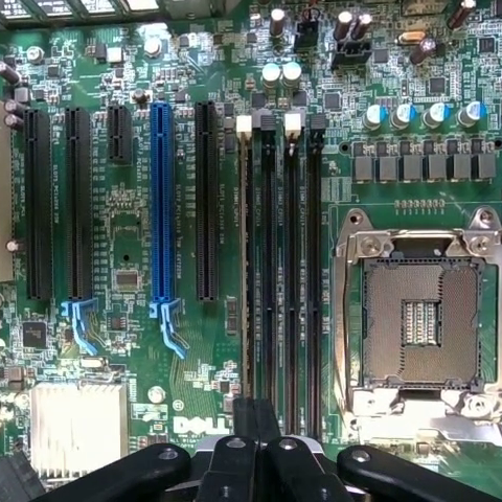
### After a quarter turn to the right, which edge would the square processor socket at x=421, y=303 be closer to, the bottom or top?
bottom

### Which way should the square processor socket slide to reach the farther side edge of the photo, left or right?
left

